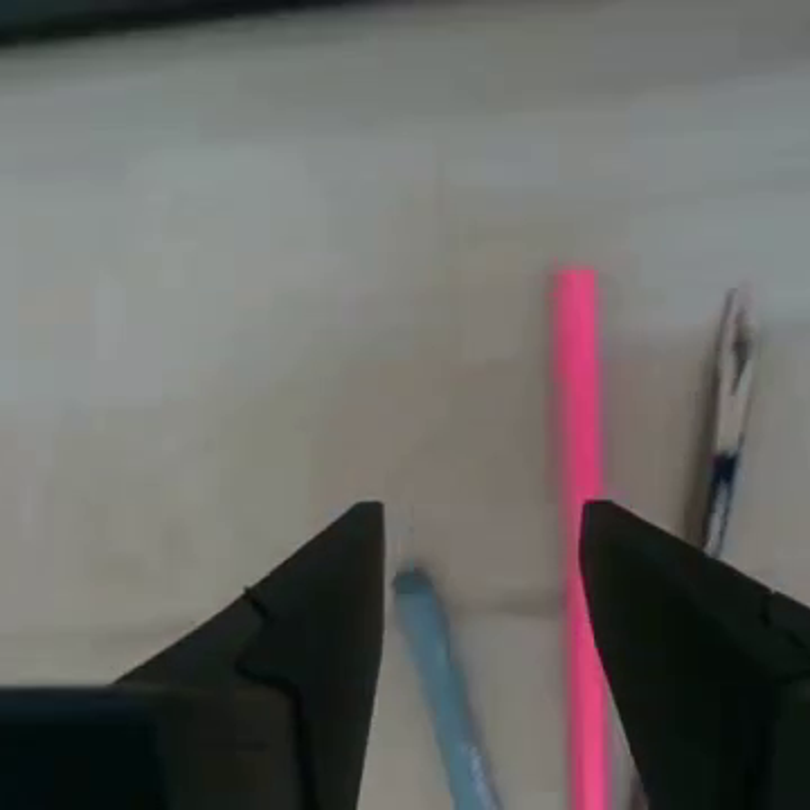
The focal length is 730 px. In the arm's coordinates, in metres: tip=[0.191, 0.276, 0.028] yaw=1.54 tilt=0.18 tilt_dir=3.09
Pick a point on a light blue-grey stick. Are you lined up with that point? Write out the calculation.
Light blue-grey stick: pixel (417, 599)
Spot straight below the gripper: (471, 480)
Offset right in the image ≈ -0.011 m
Offset up in the image ≈ -0.025 m
Image right, in the arm's axes = (cos(yaw), sin(yaw)) = (cos(1.54), sin(1.54)) = (0.031, 1.000)
Image up, in the arm's axes = (-sin(yaw), cos(yaw)) = (-1.000, 0.031)
Move = offset right * image right + offset up * image up = -0.011 * (0.031, 1.000) + (-0.025) * (-1.000, 0.031) = (0.025, -0.012) m
Goal = tip + move = (0.191, 0.276) + (0.025, -0.012) = (0.216, 0.264) m
Length of the move = sqrt(0.025^2 + (-0.012)^2) = 0.028 m
Lined up (within 0.02 m)? 0.028 >= 0.02, so no
